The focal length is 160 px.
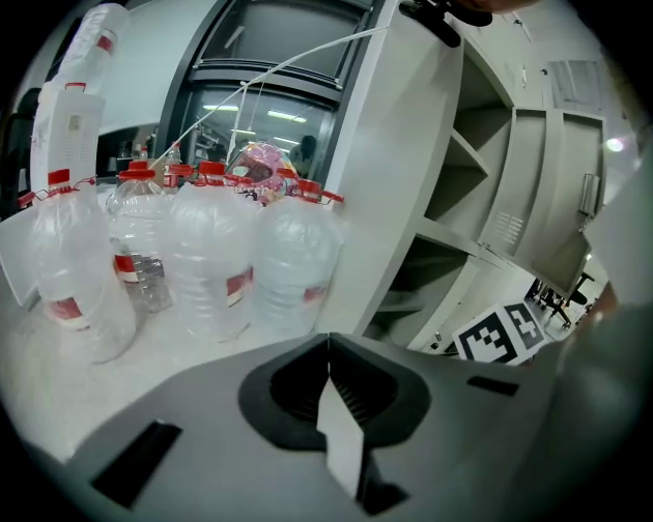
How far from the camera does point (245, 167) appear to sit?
1.710 feet

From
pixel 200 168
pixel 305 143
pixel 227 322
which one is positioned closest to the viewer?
pixel 200 168

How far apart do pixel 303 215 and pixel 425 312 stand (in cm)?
46.3

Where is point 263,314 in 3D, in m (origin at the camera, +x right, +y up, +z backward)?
(-0.198, -0.170, -0.463)

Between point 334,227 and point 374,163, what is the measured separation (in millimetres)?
187

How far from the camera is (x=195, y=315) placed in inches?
13.77

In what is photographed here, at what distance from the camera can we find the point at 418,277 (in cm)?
48.3

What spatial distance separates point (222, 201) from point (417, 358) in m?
0.41

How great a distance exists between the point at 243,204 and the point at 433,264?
1.837 ft

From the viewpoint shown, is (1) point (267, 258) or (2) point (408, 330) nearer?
(1) point (267, 258)

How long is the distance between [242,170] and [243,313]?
1.785ft

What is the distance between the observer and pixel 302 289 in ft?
1.35

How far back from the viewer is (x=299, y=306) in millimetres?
440

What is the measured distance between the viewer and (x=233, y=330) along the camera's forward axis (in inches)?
17.65

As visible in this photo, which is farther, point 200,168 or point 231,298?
point 231,298

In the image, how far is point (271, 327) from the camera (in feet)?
1.58

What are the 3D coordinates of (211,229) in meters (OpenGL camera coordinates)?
(-0.245, 0.067, -0.288)

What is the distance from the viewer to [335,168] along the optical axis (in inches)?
27.21

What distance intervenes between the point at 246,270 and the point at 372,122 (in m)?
0.55

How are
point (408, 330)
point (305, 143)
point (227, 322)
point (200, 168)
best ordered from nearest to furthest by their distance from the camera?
1. point (200, 168)
2. point (227, 322)
3. point (408, 330)
4. point (305, 143)

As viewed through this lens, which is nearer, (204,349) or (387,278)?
(387,278)

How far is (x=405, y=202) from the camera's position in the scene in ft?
0.74

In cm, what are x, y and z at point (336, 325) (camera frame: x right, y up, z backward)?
(2.7, -17.7, -40.9)
